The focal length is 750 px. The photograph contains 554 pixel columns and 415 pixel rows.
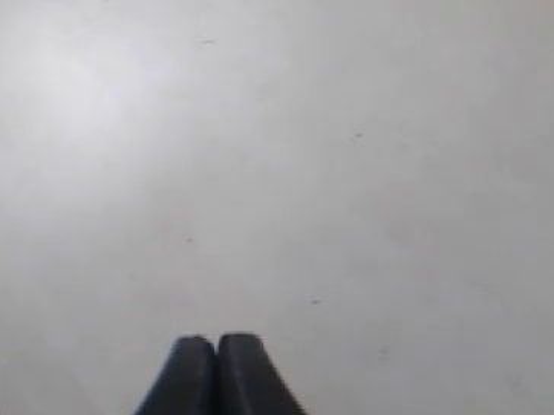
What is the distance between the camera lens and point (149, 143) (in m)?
0.443

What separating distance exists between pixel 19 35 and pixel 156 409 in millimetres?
453

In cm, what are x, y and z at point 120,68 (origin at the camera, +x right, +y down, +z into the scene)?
(-9.9, -8.8, 46.7)

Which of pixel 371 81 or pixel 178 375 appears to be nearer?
pixel 178 375

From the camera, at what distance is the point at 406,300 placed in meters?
0.382

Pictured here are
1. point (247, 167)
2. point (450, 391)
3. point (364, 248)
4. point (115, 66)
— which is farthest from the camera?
point (115, 66)

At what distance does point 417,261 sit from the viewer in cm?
38.8

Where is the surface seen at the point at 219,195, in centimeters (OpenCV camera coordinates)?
(-3.2, -0.7, 42.2)

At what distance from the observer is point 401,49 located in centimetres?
43.3

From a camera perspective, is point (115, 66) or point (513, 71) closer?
point (513, 71)

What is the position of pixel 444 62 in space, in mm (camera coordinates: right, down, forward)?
(92, -81, 425)

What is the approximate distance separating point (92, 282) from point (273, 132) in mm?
133

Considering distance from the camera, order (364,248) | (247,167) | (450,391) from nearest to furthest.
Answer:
(450,391), (364,248), (247,167)

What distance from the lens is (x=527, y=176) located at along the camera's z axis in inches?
15.47

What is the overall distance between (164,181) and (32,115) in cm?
10.6

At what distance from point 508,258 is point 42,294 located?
0.821 feet

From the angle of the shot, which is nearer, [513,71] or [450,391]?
[450,391]

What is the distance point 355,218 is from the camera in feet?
1.320

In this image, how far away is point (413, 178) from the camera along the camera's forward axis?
0.404 meters

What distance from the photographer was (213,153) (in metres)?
0.433

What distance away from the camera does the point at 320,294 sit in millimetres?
391

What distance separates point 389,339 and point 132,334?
0.442 feet

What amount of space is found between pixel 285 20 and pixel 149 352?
21.2 cm
